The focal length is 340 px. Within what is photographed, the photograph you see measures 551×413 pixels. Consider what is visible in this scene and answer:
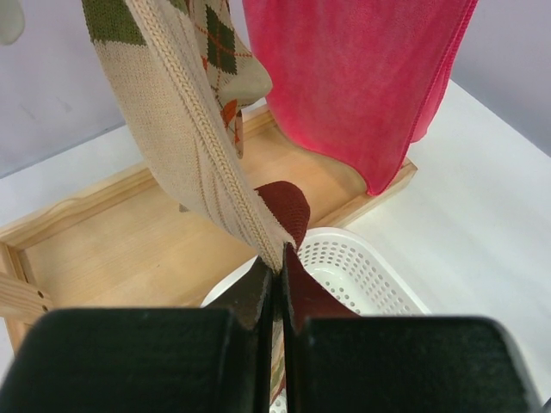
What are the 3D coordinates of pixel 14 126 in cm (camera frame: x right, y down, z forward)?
(-40.5, -12.3, 50.7)

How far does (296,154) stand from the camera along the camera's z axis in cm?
57.4

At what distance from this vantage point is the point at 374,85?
39.1cm

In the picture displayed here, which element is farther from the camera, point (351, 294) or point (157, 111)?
point (351, 294)

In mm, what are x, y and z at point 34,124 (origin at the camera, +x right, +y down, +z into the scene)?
(-386, -131, 524)

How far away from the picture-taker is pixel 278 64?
44.1 cm

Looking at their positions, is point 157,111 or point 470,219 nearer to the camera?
point 157,111

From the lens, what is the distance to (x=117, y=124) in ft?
1.982

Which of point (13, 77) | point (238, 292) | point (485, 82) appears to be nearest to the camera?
point (238, 292)

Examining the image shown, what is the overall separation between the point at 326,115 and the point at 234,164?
0.398 metres

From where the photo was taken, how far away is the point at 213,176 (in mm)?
101

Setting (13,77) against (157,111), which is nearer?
(157,111)

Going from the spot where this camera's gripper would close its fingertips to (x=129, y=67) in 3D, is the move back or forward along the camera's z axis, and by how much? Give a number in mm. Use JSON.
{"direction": "back", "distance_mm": 55}

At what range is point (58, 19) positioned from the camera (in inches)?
17.46

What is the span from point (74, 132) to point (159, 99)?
0.580 metres

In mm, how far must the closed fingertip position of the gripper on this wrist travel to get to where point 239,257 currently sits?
343

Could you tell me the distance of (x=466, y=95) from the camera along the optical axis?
0.676 metres

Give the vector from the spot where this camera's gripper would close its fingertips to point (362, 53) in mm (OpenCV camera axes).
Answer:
(91, -187, 217)

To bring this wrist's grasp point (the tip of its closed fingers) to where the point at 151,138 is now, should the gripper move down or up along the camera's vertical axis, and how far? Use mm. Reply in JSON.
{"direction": "up", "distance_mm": 41}

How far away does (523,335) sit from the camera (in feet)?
1.481

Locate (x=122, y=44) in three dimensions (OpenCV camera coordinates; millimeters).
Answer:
(-43, -45, 92)

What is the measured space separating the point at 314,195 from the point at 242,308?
1.515ft

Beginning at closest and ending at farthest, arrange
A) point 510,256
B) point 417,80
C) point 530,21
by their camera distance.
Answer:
point 417,80
point 510,256
point 530,21

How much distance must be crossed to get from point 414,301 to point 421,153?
12.14 inches

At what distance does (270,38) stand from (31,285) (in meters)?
0.425

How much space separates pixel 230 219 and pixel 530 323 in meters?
0.526

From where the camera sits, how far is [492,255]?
50.6cm
